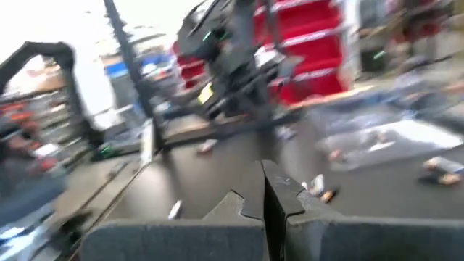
* **range to the battery at x=317, y=186 from gripper tips:** 32.2 centimeters.
